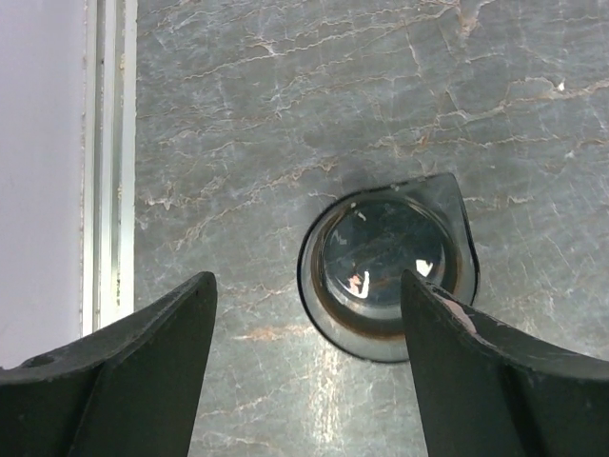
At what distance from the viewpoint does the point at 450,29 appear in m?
0.28

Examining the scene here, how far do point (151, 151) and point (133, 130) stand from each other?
2.3 centimetres

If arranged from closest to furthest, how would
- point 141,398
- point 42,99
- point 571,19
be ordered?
point 141,398, point 571,19, point 42,99

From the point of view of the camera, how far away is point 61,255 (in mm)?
350

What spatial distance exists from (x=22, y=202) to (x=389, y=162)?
0.27m

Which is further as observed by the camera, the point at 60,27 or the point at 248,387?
the point at 60,27

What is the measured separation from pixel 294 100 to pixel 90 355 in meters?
0.25

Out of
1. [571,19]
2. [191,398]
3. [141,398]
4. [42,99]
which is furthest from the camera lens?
[42,99]

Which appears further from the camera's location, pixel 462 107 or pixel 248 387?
pixel 248 387

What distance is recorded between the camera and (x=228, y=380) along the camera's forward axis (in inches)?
12.29

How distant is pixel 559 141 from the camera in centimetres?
26.8

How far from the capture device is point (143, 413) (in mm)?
83

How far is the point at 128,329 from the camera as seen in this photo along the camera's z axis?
0.306 feet

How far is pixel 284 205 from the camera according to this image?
30.1 centimetres

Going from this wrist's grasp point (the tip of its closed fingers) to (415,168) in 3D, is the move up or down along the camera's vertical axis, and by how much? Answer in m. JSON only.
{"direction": "up", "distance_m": 0.060}

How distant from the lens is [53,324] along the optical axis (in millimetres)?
343

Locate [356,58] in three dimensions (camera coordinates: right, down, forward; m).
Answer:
(0.037, -0.120, 0.289)

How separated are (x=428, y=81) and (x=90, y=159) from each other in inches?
11.10

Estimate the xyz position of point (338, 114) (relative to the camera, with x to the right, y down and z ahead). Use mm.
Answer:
(24, -81, 293)

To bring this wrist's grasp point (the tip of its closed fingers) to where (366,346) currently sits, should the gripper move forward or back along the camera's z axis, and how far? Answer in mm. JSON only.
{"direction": "forward", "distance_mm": 26}

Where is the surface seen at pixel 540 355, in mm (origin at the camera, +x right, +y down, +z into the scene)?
(43, 23, 74)

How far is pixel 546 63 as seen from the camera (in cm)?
26.8

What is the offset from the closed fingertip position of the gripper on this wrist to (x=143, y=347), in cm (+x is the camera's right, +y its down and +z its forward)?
(-3.4, 0.5, -6.5)

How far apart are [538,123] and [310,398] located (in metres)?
0.25

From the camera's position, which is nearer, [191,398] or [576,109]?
[191,398]

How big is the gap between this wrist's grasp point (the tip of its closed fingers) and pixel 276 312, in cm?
16.3

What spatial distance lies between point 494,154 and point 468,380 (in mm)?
229
